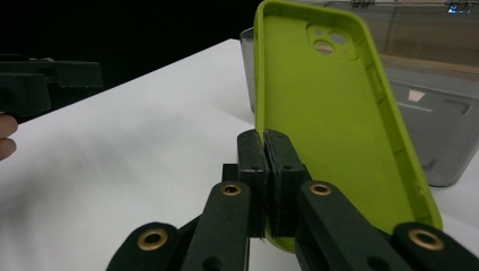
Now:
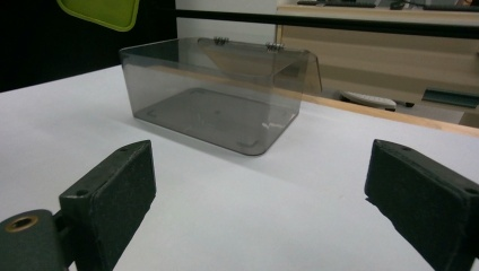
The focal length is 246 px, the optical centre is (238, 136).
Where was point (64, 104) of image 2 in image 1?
[180, 95]
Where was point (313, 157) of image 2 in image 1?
out of view
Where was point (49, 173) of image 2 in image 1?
[179, 189]
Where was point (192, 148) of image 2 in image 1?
hidden
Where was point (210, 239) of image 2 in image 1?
out of view
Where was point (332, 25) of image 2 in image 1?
out of view
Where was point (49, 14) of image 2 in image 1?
out of view
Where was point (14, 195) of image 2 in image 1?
[152, 217]
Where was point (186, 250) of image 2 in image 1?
out of view
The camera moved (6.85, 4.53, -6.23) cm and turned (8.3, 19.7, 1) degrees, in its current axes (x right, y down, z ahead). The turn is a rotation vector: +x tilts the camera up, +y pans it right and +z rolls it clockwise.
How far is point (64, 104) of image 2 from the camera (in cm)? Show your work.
Same point in image 1: (180, 95)
Lens distortion: small
Without the rotation = (180, 95) rotated by (-8.3, -19.7, -1) degrees = (80, 130)
Parallax in y = 130 - 104 = 26 px
Pixels from centre = 130 - 136 = -6 px
Depth = (focal length × move down - pixels from centre × move ahead) / parallax = (246 × 4.53 - (-6) × (-6.23)) / 26 = (1114.38 - 37.38) / 26 = 1077 / 26 = 41.4 cm
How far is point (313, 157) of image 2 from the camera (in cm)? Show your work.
Same point in image 1: out of view, so can't triangulate
Estimated depth ≈ 29.3 cm
